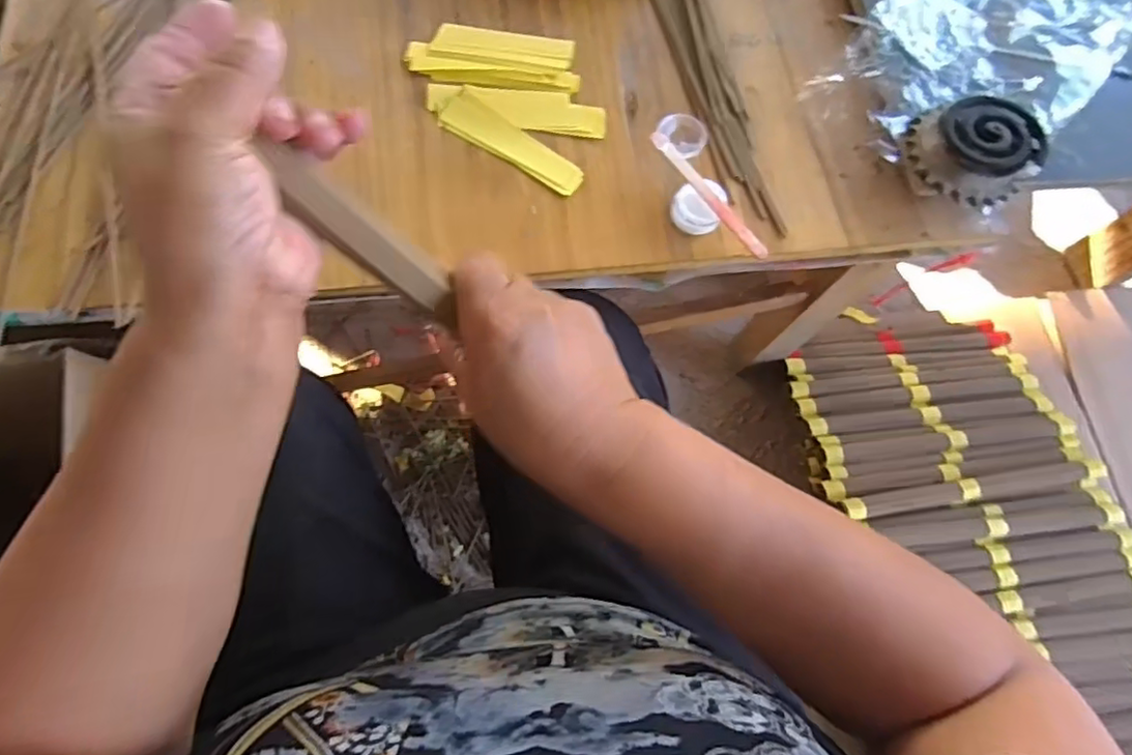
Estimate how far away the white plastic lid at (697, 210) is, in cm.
47.8
